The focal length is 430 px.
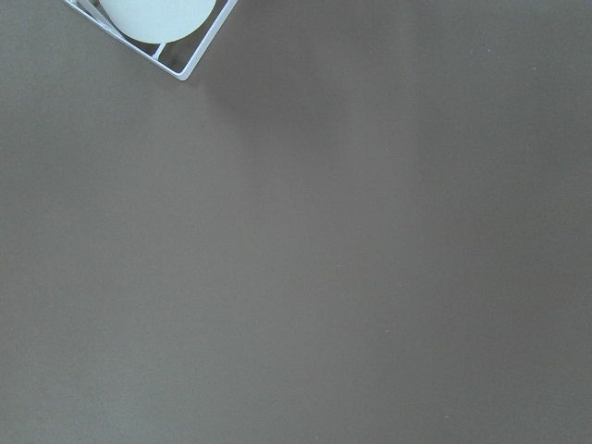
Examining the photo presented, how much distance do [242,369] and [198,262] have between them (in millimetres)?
99

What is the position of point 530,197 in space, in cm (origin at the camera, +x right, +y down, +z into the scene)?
(19.9, -2.3, 36.5)

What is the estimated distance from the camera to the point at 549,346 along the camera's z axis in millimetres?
368

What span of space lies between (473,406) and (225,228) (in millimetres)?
261

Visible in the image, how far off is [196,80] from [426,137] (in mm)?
199

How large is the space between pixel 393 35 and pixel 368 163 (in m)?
0.11

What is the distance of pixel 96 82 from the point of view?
0.36 meters

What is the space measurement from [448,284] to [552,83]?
0.19 metres

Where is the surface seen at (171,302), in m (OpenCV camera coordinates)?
(-0.106, 0.066, 0.364)

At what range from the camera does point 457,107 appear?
363mm

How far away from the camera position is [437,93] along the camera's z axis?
0.36m

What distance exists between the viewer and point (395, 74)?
0.36m

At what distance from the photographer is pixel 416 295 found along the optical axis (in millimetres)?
366

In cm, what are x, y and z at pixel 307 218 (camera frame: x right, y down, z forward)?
(0.9, -0.5, 36.4)

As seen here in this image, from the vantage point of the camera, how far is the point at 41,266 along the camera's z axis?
1.190 feet

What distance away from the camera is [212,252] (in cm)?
36.4

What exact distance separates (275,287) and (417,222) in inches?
5.22

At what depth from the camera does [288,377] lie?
14.42 inches
